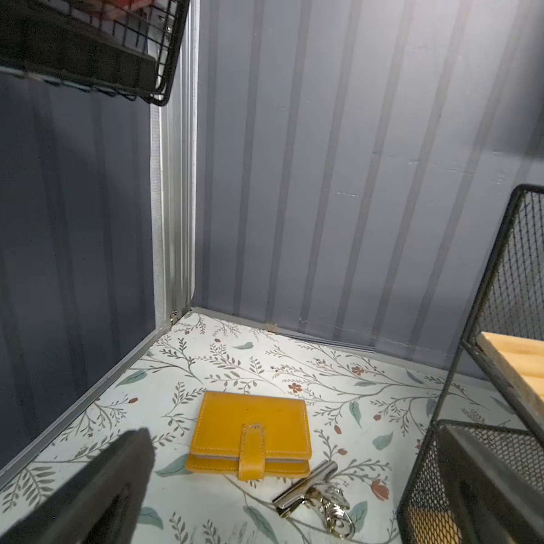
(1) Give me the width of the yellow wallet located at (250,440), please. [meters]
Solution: About 0.104 meters across.
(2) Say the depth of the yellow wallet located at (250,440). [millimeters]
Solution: Roughly 268 millimeters.
